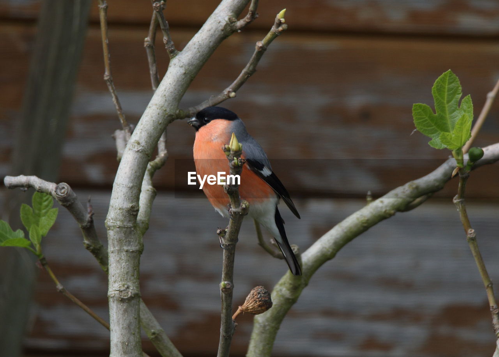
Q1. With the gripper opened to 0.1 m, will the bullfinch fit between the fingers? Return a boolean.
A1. True

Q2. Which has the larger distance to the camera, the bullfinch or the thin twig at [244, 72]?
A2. bullfinch

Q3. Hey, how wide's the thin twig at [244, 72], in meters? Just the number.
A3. 0.007

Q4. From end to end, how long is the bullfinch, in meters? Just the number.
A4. 0.164

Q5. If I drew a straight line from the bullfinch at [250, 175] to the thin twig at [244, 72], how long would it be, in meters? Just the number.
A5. 0.110

